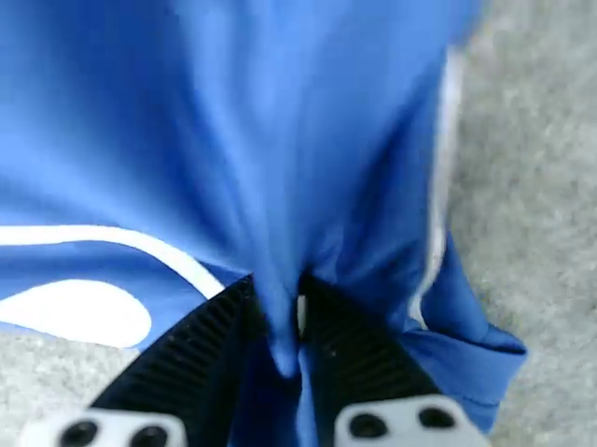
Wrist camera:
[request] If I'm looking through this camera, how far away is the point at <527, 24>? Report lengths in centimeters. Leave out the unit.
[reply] 7.9
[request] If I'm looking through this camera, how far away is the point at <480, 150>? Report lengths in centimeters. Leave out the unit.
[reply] 9.3
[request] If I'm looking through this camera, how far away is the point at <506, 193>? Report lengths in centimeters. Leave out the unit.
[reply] 9.7
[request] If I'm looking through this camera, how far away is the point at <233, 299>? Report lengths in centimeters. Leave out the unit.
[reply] 11.3
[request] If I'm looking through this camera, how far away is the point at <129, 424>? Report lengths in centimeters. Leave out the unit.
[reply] 7.2
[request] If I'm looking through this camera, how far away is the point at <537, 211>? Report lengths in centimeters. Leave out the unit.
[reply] 10.0
